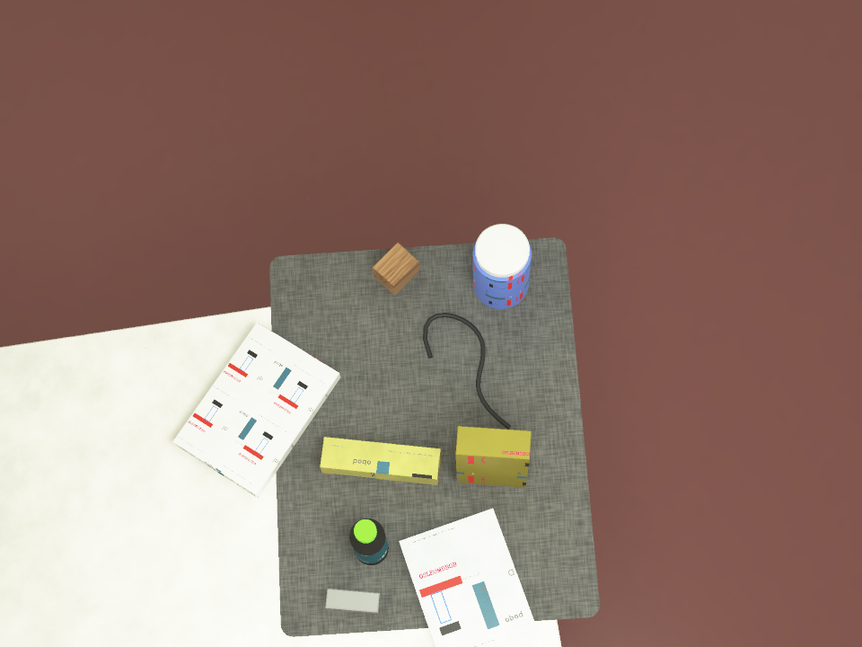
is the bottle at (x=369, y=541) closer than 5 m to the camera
Yes

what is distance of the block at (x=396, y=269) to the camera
About 2.29 m

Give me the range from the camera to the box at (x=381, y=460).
About 2.21 m

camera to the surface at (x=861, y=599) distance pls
About 3.03 m

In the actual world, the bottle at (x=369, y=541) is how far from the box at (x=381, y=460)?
About 0.16 m

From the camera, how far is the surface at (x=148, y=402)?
About 2.29 m

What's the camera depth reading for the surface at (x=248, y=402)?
About 2.26 m

